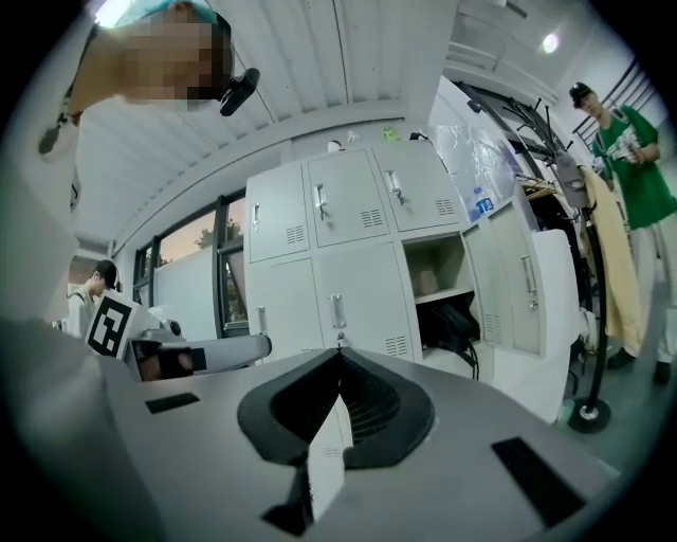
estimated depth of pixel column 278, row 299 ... 55 cm
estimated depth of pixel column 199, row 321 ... 140 cm
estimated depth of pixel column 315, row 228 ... 57 cm
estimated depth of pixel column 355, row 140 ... 68 cm
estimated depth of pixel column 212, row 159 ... 124 cm
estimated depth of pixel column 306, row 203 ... 59 cm
